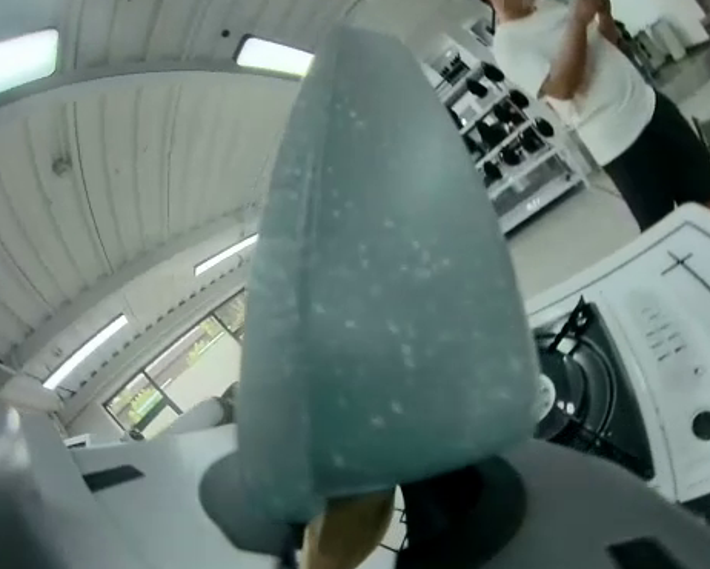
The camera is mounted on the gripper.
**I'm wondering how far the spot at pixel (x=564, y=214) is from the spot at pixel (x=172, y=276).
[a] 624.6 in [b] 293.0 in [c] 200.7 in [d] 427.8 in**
[c] 200.7 in

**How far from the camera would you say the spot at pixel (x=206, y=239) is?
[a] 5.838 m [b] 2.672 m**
[b] 2.672 m

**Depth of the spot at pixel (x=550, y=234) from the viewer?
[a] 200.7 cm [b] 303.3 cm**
[a] 200.7 cm

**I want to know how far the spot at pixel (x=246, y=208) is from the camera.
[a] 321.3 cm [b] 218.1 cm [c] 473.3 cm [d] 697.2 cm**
[a] 321.3 cm

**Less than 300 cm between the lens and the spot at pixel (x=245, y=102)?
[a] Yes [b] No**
[a] Yes

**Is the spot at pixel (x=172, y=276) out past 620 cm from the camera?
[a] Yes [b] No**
[b] No

